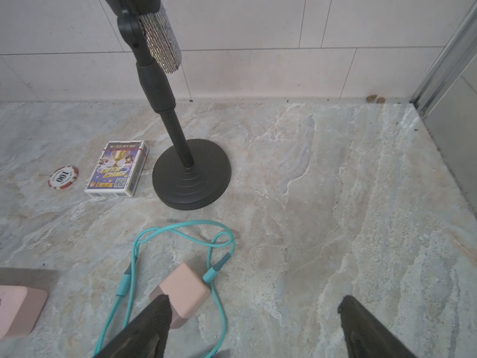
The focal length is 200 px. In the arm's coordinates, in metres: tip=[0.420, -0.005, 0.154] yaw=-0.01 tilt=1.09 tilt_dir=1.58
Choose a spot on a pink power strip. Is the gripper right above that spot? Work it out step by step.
Pink power strip: pixel (21, 300)
Spot straight below the gripper: (258, 327)
Error right in the picture ≈ -0.245 m
Error up in the picture ≈ 0.018 m
Picture right, in the arm's axes = (cos(yaw), sin(yaw)) = (cos(-0.01), sin(-0.01)) = (1.000, -0.010)
Picture up, in the arm's axes = (-sin(yaw), cos(yaw)) = (0.010, 1.000)
Move = error right × picture right + error up × picture up = -0.245 × (1.000, -0.010) + 0.018 × (0.010, 1.000) = (-0.245, 0.020) m
Target = tip + move = (0.420, -0.005) + (-0.245, 0.020) = (0.175, 0.015) m
Distance to move = √((-0.245)² + 0.020²) = 0.246 m
Lined up (within 0.02 m)? 0.246 ≥ 0.02, so no
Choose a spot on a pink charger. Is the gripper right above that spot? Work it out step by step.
Pink charger: pixel (183, 286)
Spot straight below the gripper: (258, 327)
Error right in the picture ≈ -0.078 m
Error up in the picture ≈ 0.031 m
Picture right, in the arm's axes = (cos(yaw), sin(yaw)) = (cos(-0.01), sin(-0.01)) = (1.000, -0.010)
Picture up, in the arm's axes = (-sin(yaw), cos(yaw)) = (0.010, 1.000)
Move = error right × picture right + error up × picture up = -0.078 × (1.000, -0.010) + 0.031 × (0.010, 1.000) = (-0.078, 0.032) m
Target = tip + move = (0.420, -0.005) + (-0.078, 0.032) = (0.342, 0.027) m
Distance to move = √((-0.078)² + 0.032²) = 0.084 m
Lined up (within 0.02 m)? 0.084 ≥ 0.02, so no
